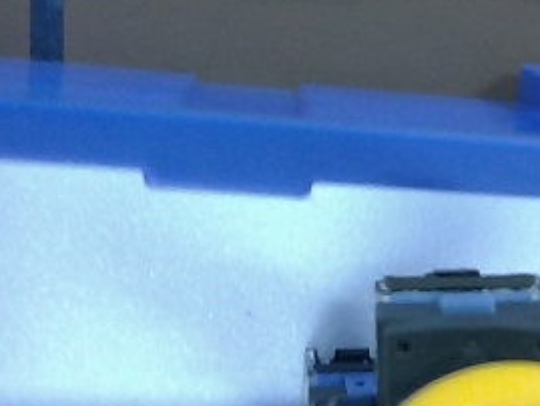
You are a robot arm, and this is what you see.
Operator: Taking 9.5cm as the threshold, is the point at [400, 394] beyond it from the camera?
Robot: Yep
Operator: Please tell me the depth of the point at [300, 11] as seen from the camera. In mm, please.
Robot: Depth: 295mm.
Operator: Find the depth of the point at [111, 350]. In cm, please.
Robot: About 29.8cm from the camera.
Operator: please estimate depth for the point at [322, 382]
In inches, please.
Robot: About 10.9in.
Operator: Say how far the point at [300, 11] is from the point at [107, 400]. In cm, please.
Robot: It's about 13.4cm.
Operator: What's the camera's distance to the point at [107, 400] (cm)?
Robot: 30.2cm from the camera.
